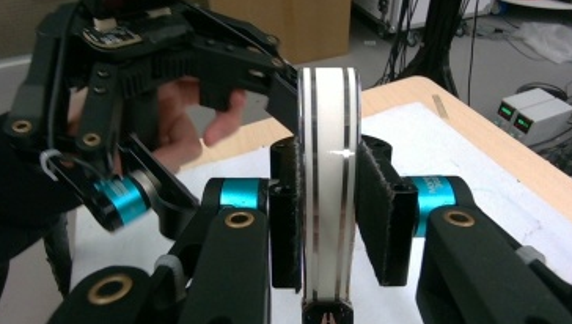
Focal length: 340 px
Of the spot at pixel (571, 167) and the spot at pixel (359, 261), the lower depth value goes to the spot at pixel (359, 261).
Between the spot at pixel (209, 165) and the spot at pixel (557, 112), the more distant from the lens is the spot at pixel (557, 112).
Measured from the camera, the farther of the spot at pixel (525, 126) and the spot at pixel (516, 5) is the spot at pixel (516, 5).
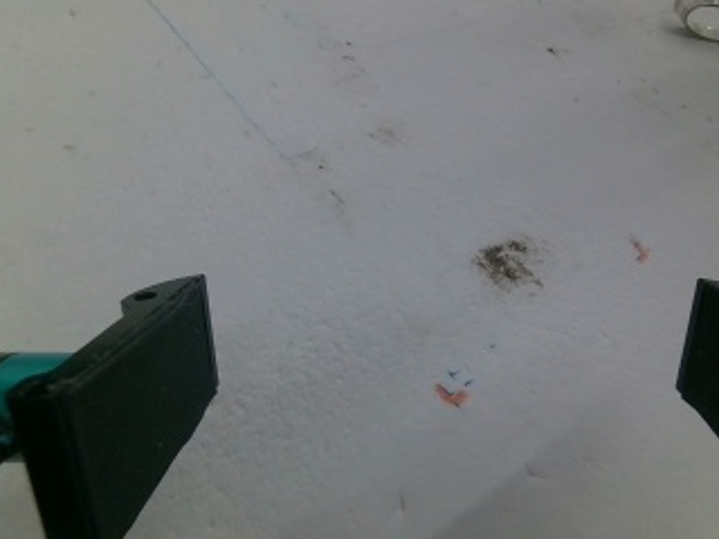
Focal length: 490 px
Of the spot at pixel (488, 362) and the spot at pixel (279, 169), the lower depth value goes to the spot at pixel (488, 362).
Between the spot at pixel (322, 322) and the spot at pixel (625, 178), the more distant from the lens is the spot at pixel (625, 178).
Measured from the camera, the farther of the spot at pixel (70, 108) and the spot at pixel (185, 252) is the spot at pixel (70, 108).
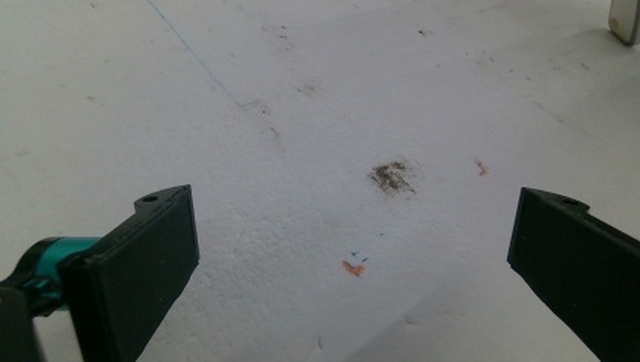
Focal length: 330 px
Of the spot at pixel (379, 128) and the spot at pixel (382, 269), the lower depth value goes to the spot at pixel (382, 269).
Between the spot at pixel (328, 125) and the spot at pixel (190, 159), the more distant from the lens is the spot at pixel (328, 125).
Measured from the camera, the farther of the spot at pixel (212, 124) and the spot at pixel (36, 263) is the spot at pixel (212, 124).
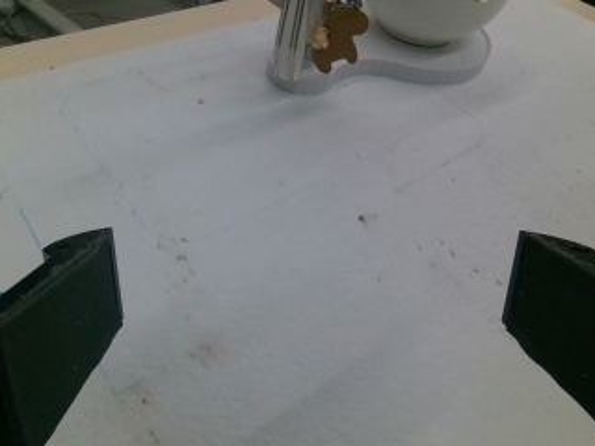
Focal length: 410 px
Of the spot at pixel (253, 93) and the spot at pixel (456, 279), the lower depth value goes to the spot at pixel (456, 279).
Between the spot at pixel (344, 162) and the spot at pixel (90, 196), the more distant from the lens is the spot at pixel (344, 162).
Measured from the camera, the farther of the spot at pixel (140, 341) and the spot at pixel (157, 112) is the spot at pixel (157, 112).
